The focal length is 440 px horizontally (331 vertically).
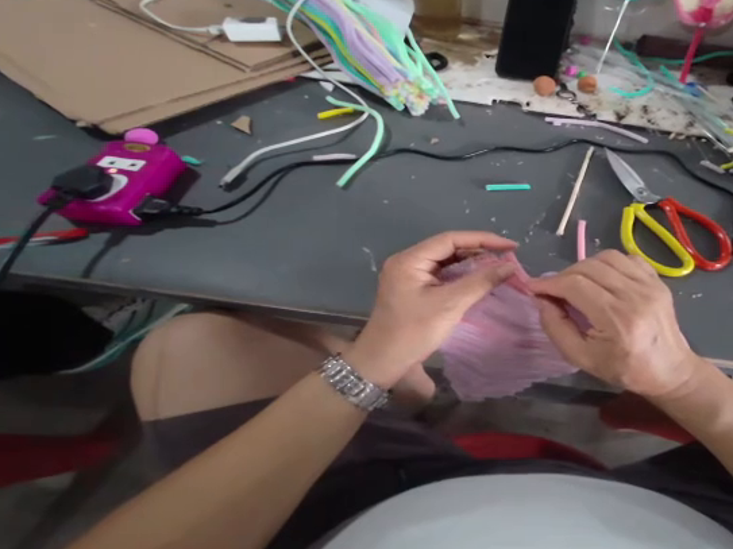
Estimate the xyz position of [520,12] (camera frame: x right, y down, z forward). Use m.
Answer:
(0.169, -0.403, 0.453)

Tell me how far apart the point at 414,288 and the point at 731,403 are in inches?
8.60

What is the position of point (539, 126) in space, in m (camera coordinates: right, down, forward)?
(0.192, -0.226, 0.457)

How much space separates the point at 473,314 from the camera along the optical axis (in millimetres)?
318

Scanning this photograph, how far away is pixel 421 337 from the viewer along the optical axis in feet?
0.92

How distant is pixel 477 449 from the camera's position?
0.48m

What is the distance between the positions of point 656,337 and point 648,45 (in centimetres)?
55.2

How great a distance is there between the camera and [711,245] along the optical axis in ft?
1.08

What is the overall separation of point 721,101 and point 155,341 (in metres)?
0.68

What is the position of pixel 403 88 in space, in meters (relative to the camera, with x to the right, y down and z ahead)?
(0.039, -0.268, 0.473)

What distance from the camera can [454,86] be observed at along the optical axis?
1.651 ft

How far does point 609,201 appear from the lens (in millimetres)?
382

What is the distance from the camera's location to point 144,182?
44.8 cm

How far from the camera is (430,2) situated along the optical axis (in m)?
0.53

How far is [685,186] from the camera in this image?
0.38m

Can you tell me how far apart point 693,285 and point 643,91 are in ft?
1.16
